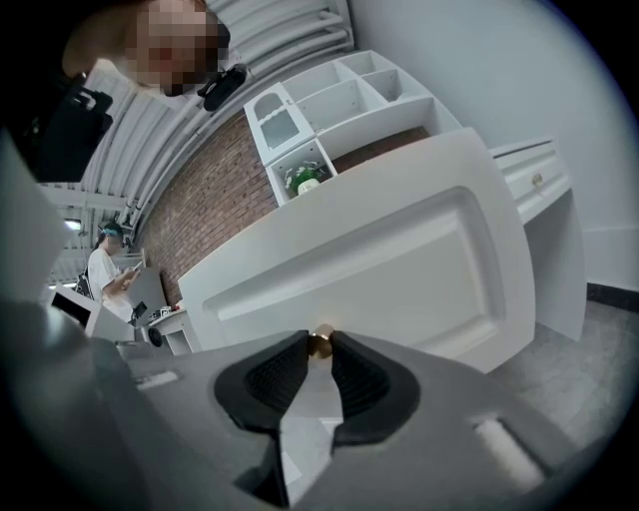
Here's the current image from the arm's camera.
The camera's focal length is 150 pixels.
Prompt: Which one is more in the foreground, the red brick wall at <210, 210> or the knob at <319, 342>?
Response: knob

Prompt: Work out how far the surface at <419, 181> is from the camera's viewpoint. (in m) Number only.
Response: 0.099

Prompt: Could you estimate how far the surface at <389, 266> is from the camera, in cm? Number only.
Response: 10.9

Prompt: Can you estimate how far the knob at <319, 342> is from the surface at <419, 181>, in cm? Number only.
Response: 14.3

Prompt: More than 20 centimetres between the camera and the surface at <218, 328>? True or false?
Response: False.

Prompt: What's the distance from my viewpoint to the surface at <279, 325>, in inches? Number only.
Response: 5.0

